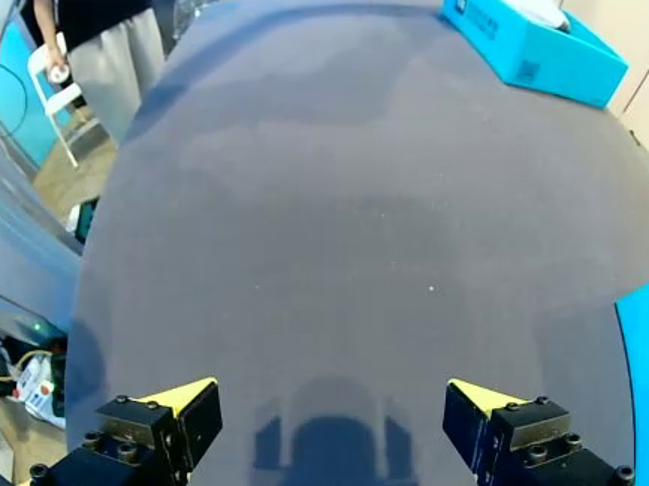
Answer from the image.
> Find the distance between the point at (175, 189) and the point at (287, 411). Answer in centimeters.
~27.9 cm
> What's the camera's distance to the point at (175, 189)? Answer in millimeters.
~348 mm
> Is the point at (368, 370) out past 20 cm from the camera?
yes
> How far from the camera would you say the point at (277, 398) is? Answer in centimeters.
~23.5 cm
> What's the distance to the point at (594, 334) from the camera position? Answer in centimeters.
~23.9 cm
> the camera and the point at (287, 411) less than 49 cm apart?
yes
